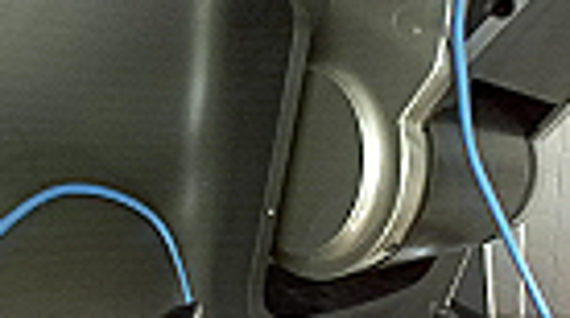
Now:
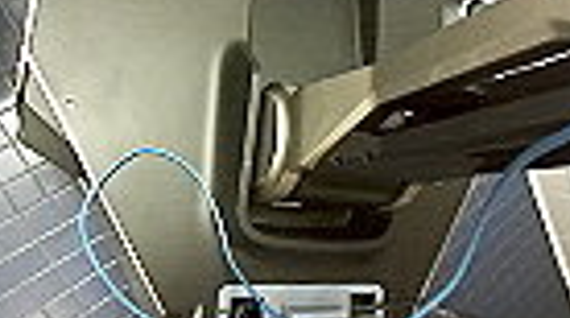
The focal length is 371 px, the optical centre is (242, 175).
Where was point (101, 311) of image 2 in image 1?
out of view
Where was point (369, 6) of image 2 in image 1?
out of view
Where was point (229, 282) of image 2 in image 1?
out of view
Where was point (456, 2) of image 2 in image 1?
out of view
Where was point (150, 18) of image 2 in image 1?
out of view
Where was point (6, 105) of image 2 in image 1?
out of view
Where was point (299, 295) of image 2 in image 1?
out of view
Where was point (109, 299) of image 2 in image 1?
hidden
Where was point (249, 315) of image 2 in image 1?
out of view
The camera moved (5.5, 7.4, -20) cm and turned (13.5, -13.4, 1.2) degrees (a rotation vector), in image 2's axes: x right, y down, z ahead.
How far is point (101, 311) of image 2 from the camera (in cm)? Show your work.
Match in image 1: out of view, so can't triangulate
Depth by eye ≈ 70.1 cm
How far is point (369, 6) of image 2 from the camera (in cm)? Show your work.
Match in image 1: out of view, so can't triangulate
Depth by eye ≈ 52.9 cm
